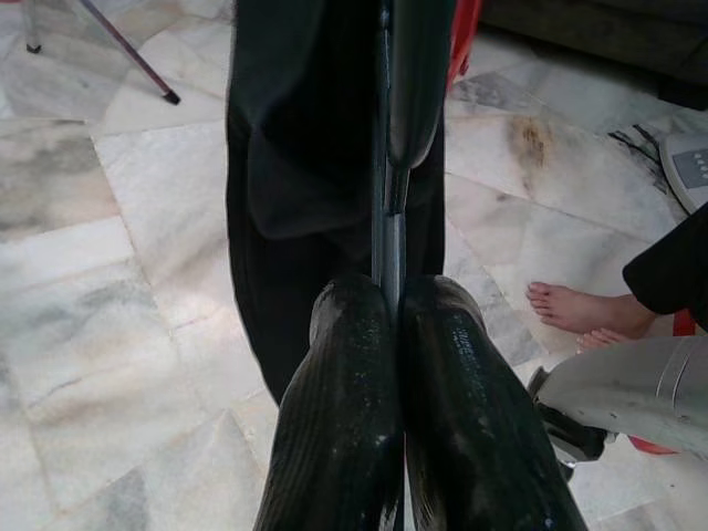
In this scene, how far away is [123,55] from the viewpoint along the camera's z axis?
1.114 metres

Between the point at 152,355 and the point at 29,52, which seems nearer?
the point at 152,355

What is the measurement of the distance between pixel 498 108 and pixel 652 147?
0.401 meters

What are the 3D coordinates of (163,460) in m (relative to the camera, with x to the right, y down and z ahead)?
(-0.333, 0.335, 0.750)

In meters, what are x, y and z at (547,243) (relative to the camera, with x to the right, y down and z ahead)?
(0.421, -0.044, 0.999)

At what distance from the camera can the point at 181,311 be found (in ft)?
2.815

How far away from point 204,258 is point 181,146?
0.959 feet

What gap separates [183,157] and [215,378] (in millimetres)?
507

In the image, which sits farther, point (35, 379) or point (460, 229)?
point (460, 229)

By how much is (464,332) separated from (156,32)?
136.8cm

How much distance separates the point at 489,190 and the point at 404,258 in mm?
1024

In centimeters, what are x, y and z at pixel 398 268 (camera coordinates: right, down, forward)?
(0.8, 0.1, 8.8)

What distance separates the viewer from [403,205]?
91 mm

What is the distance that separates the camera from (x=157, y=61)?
44.01 inches

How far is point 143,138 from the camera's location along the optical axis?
3.332 feet

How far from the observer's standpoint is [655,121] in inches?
46.38

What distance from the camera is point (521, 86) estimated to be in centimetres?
120.5

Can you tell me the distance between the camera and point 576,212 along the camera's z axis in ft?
3.409

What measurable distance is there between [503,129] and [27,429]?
3.909ft

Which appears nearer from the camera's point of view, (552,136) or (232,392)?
(232,392)

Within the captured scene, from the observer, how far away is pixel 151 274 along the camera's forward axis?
882mm
